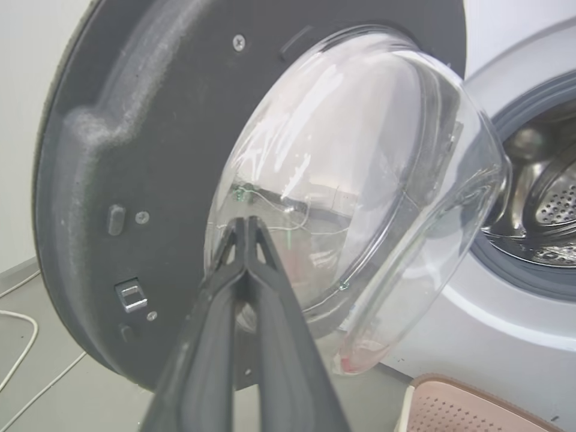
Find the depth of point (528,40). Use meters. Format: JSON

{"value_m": 0.38}

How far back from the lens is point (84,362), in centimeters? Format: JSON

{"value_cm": 58}

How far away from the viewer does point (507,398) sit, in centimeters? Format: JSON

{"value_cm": 59}

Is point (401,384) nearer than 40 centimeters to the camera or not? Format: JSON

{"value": false}

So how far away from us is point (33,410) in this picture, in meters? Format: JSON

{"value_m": 0.48}

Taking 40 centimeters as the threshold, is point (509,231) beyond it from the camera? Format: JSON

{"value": true}

